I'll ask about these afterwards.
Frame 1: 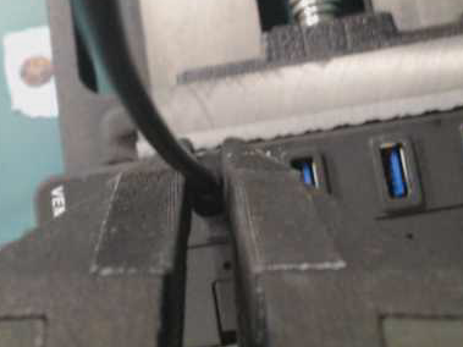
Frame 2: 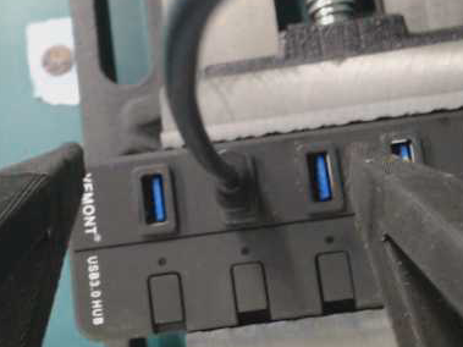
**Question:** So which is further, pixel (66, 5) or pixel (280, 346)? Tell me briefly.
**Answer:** Pixel (66, 5), it's more distant.

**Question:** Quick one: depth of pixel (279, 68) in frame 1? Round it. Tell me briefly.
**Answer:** That's 19 cm.

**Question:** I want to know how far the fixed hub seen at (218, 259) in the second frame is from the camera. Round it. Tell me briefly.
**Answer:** The fixed hub seen at (218, 259) in the second frame sits about 20 cm away.

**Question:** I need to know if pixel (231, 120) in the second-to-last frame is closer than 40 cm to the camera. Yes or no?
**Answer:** yes

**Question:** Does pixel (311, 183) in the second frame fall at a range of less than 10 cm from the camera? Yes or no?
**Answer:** no

